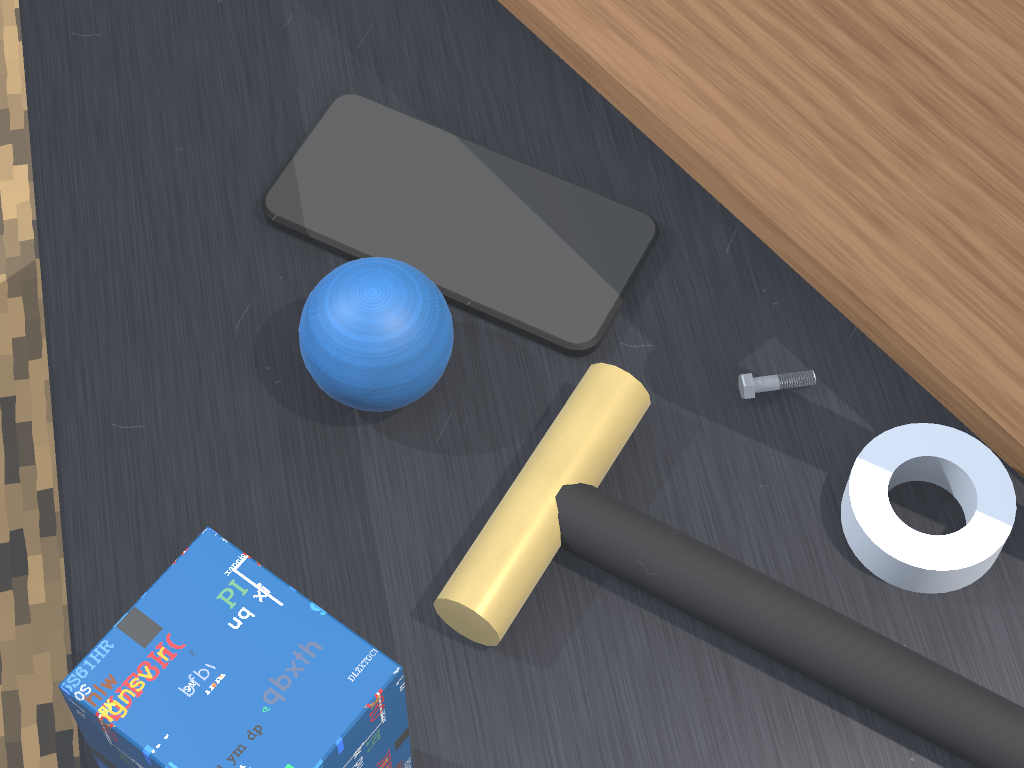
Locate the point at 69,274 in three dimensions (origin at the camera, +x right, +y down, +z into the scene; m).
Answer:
(-0.173, -0.043, 0.744)

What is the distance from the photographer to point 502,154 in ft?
2.52

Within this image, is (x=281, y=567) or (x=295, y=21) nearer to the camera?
(x=281, y=567)

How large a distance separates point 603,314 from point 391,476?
10.4 centimetres

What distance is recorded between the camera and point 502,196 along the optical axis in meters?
0.76

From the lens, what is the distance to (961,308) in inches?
28.38

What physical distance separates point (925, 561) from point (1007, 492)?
0.04 metres

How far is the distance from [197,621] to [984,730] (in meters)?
0.27

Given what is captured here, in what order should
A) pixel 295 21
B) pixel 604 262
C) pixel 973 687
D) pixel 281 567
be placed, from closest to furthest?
pixel 973 687
pixel 281 567
pixel 604 262
pixel 295 21

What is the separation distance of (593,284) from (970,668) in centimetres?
20.2

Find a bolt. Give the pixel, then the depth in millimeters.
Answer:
(773, 382), 714 millimeters

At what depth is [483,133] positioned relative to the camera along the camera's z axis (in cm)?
78.3

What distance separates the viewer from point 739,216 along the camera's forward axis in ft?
2.49

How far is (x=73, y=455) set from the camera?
2.305 feet

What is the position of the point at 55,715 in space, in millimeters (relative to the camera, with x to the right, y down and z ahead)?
(-338, 245, 1405)

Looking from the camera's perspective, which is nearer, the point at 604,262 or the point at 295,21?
the point at 604,262

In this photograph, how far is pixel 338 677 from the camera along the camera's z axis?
20.67 inches

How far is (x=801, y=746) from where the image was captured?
0.65 m
